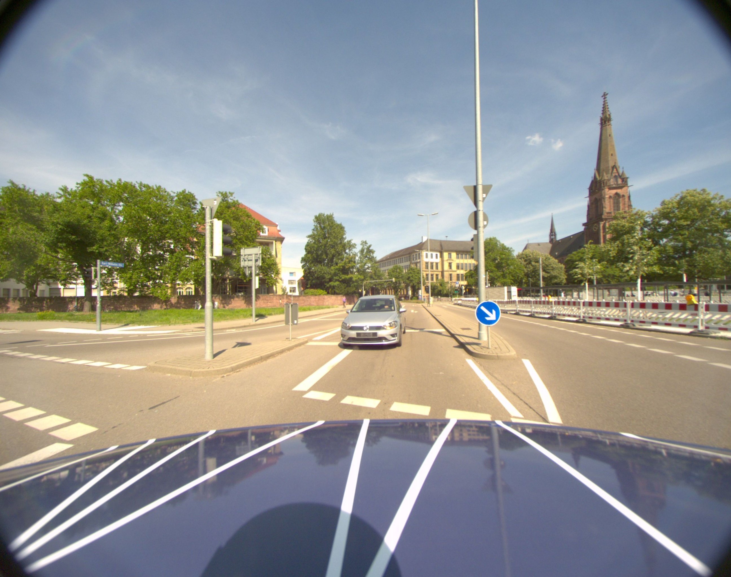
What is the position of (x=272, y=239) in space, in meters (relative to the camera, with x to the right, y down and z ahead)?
(-20.21, -11.02, 54.72)

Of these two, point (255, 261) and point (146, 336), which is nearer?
point (146, 336)

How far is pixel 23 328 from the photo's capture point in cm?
1386

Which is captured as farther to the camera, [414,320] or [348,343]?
[414,320]

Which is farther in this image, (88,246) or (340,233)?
(340,233)

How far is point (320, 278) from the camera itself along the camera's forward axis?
79600mm

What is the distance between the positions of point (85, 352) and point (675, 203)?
78.8 m

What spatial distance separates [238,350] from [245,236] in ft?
122

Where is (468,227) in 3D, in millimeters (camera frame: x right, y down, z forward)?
(2974, -1865, 7506)

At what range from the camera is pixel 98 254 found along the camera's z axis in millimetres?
22012

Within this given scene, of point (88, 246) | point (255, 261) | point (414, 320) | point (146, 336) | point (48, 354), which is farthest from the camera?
point (88, 246)

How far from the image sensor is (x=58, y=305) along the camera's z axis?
118 ft

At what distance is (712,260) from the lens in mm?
44482

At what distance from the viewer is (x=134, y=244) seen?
3686 cm

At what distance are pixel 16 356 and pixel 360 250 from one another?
58082mm

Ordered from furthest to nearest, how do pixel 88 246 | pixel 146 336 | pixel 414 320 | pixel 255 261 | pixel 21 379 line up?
pixel 88 246
pixel 255 261
pixel 414 320
pixel 146 336
pixel 21 379

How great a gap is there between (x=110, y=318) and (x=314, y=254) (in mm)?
50917

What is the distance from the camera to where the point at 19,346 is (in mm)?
9370

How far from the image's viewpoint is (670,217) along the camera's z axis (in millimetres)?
48458

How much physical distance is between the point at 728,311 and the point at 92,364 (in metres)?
18.9

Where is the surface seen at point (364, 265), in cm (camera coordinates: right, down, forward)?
(-64, -620, 6256)

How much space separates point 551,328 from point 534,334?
2696mm

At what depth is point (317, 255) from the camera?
2492 inches
